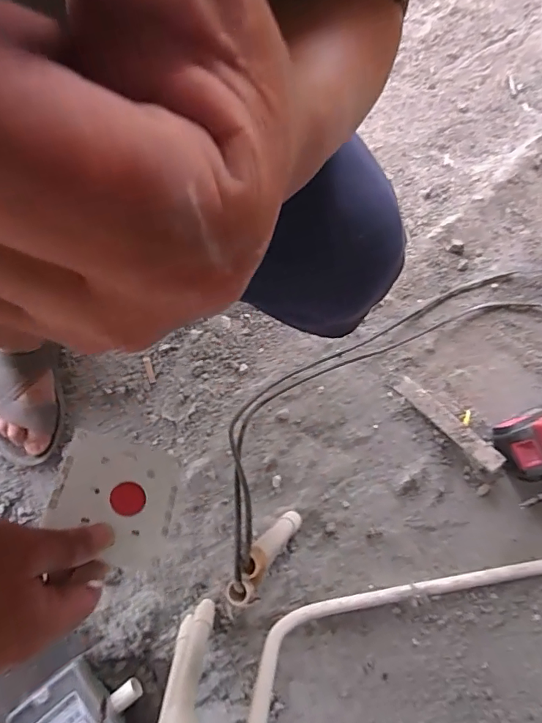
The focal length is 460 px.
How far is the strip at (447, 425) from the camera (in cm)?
60.9
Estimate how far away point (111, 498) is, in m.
0.32
